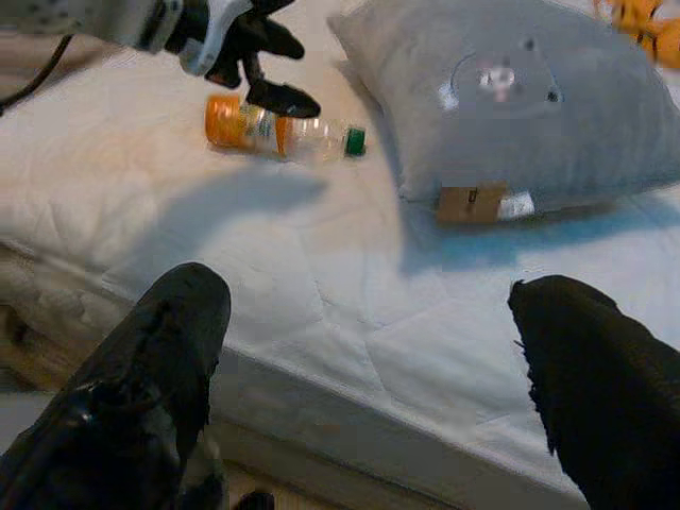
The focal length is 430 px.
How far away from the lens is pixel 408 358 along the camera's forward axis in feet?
1.165

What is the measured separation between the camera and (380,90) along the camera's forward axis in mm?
455

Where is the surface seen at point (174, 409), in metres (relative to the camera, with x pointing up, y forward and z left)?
(-0.025, 0.067, 0.026)

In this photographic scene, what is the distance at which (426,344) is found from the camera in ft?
1.167

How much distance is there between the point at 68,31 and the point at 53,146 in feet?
0.901

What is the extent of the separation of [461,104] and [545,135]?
0.071 m

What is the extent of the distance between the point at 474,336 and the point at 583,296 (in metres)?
0.288

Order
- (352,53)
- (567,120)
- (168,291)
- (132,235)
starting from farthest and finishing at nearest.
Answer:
(352,53) > (132,235) > (567,120) > (168,291)

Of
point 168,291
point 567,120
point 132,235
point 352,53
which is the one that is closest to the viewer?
point 168,291

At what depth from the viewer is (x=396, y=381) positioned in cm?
36.5

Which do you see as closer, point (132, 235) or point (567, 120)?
point (567, 120)

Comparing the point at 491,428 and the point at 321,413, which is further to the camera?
the point at 321,413

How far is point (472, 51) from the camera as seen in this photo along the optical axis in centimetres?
36.6

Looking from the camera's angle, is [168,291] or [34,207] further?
[34,207]

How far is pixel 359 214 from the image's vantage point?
423 mm

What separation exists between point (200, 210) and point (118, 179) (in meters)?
0.109

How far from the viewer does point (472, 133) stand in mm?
336

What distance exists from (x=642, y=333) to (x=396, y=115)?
363 mm

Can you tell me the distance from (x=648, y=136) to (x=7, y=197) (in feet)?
2.061

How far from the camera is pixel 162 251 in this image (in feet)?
1.328

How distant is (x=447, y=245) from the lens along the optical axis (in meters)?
0.396

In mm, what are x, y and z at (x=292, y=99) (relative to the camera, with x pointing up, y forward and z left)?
(140, 395, 44)

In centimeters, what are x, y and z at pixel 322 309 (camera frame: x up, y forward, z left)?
(-5.1, 37.6, 1.6)
